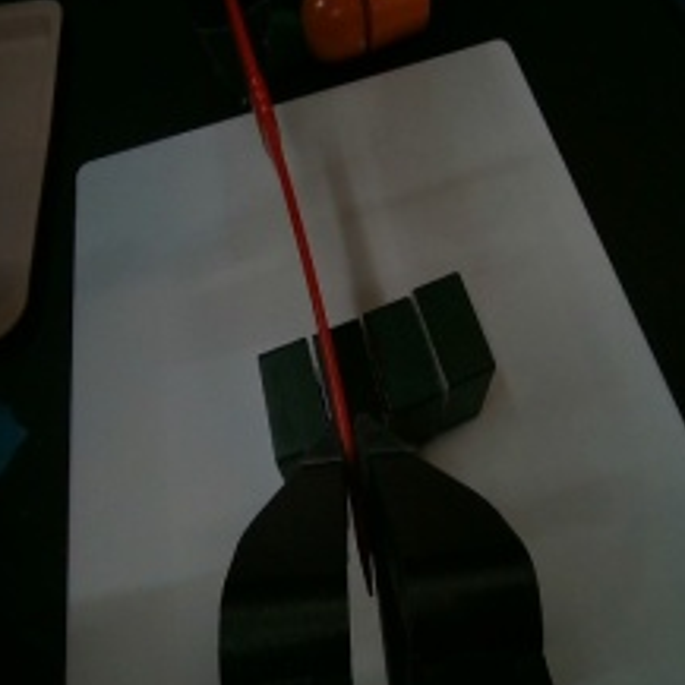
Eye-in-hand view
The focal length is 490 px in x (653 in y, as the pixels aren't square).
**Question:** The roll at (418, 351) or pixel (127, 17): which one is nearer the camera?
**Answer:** roll at (418, 351)

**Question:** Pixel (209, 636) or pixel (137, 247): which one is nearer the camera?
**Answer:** pixel (209, 636)

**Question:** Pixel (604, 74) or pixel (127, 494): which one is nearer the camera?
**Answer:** pixel (127, 494)

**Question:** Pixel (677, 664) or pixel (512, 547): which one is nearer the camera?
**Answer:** pixel (512, 547)

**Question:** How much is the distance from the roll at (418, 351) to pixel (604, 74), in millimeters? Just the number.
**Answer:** 181

